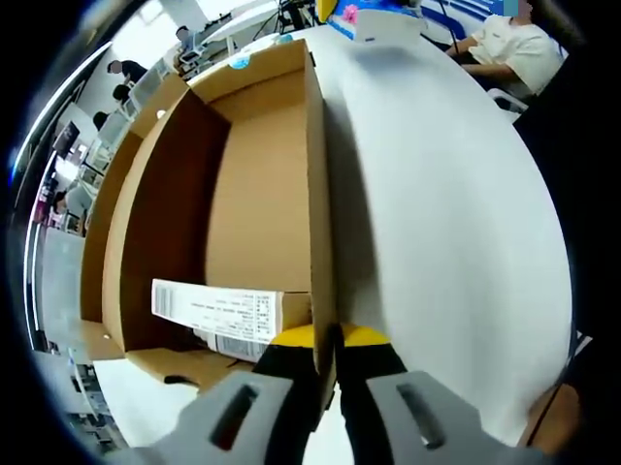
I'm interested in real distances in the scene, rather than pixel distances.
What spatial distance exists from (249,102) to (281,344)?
0.266m

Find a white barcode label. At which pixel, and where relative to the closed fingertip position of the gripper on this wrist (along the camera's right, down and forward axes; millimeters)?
(218, 310), offset (-56, -8, -25)

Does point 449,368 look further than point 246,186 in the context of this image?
No

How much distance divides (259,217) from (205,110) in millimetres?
174

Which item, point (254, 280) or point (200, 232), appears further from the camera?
point (200, 232)

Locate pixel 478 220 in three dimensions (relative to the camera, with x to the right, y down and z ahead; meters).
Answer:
(0.139, -0.013, 0.145)

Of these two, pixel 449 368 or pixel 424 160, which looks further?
pixel 424 160

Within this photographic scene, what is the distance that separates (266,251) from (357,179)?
0.103 meters

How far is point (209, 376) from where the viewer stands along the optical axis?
0.087 m

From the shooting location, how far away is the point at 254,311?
0.095 meters

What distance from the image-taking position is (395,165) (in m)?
0.177

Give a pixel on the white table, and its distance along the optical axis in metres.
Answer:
(437,223), 0.153 metres

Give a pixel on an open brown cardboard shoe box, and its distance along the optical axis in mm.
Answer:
(244, 194), 197 mm

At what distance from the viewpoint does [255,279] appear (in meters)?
0.168

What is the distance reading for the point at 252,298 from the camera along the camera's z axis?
0.320 feet

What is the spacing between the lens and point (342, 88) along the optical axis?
22.6 centimetres

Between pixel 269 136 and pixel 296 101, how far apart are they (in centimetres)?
6.2

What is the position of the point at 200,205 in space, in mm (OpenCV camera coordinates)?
(-138, -33, 200)

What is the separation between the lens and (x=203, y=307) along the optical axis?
10.2 centimetres

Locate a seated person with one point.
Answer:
(505,44)

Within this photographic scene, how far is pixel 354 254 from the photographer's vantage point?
0.528ft
